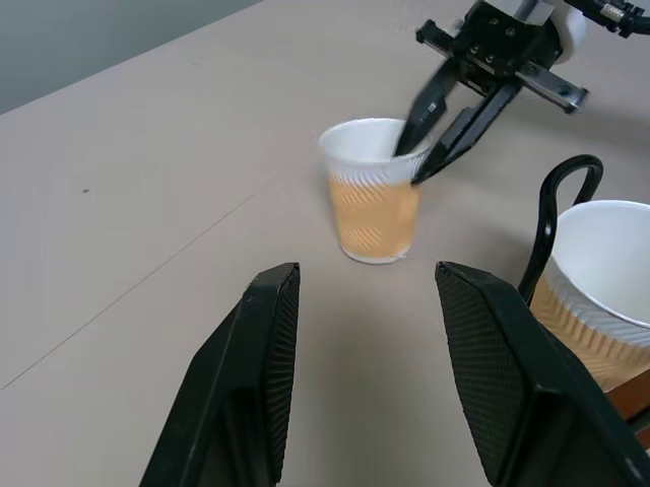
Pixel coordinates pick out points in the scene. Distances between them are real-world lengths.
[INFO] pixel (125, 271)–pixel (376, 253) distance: 8 inches
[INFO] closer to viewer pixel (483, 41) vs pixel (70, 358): Pixel (483, 41)
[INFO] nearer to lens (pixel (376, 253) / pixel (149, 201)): Pixel (376, 253)
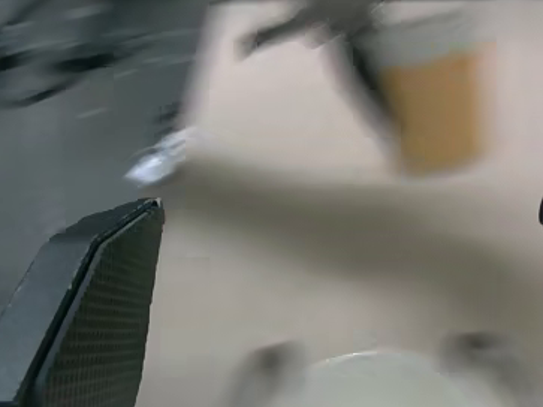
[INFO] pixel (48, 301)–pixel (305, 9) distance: 10 inches
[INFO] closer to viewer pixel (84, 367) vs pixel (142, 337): Pixel (84, 367)
